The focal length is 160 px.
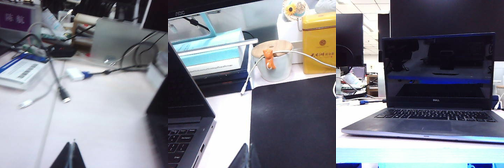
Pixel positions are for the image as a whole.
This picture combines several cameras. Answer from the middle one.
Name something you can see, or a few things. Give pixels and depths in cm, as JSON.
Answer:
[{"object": "cup", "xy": [282, 68], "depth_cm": 38.5}, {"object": "black mat", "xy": [308, 122], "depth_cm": 27.4}, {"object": "lid", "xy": [273, 45], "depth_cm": 40.0}, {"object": "yellow tin", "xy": [322, 42], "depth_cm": 35.5}]

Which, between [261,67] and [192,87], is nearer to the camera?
[192,87]

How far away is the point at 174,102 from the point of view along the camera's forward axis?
30.4 cm

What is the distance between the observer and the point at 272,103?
33.8cm

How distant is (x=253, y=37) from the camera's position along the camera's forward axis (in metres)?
0.611

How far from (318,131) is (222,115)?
0.193 meters

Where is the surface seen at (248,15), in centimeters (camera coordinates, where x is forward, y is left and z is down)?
(57.4, 1.4, -24.6)

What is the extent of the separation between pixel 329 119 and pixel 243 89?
7.87 inches

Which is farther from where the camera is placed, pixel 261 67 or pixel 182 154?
pixel 261 67

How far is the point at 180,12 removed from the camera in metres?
0.406

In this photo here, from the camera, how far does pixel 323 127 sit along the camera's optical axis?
25.9 centimetres

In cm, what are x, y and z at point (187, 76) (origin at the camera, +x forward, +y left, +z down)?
(25.7, 10.0, -1.1)

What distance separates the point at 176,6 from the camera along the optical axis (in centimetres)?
39.8

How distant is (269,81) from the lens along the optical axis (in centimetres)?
41.1

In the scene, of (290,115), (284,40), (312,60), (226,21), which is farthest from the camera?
(226,21)

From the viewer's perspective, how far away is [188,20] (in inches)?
20.40

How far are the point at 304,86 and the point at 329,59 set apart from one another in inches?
3.66

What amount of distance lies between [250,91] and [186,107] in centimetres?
14.7
